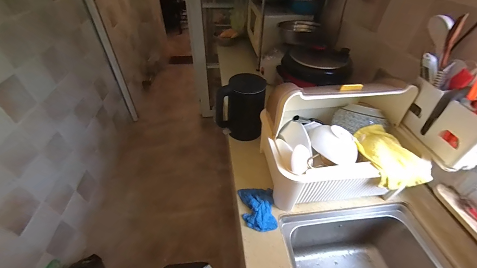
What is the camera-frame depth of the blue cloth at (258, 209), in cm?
62.5
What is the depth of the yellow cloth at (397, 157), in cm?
58.6
